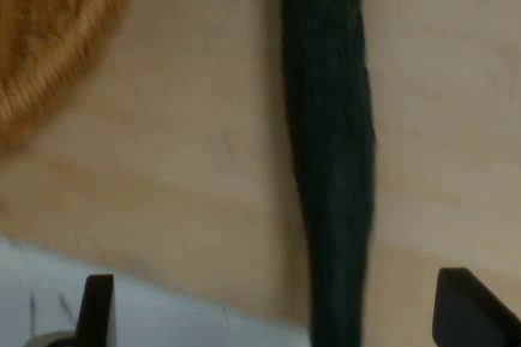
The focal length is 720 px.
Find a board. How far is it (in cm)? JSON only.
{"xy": [178, 163], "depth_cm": 33.9}
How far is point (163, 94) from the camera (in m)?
0.346
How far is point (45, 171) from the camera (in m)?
0.350
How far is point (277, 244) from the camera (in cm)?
32.4
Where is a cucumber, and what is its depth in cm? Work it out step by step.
Position in the image: (329, 151)
Opposite edges: (294, 166), (375, 160)
Size in pixels = sqrt((375 - 294)**2 + (166 - 160)**2) = 81 px
Actual size ~ 3.2 cm
Distance = focal length * actual size / size in pixels = 720 * 3.2 / 81 = 28.4 cm
